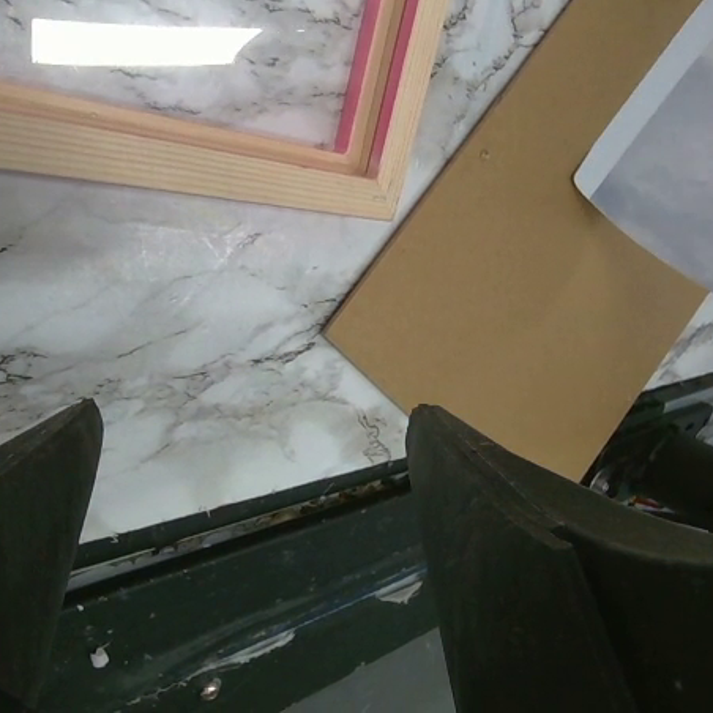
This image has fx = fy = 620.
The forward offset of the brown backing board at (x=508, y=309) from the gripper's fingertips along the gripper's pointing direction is 13.9 cm.
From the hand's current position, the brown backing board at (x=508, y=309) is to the right.
